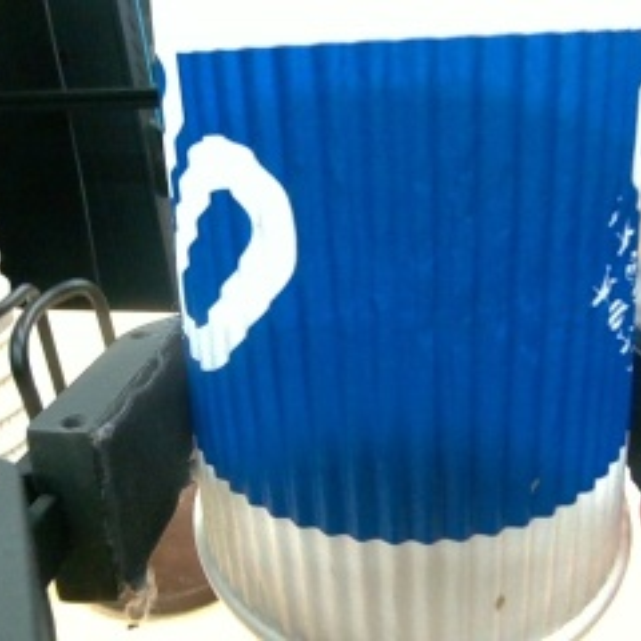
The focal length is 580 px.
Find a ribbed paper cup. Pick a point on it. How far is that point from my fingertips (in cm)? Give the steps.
Where the fingertips would meet: at (401, 353), depth: about 11.2 cm
Ribbed paper cup: at (412, 332), depth: about 6.1 cm
Ahead = object depth - fingertip depth = 6.1 - 11.2 = -5.1 cm
Right of the fingertips: about -0.3 cm
Down from the fingertips: about -0.5 cm
Distance = sqrt(ahead^2 + right^2 + down^2) = sqrt((-5.1)^2 + (-0.3)^2 + (-0.5)^2) = 5.1 cm
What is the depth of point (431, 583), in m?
0.07
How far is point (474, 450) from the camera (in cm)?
6.5
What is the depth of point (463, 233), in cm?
5.8
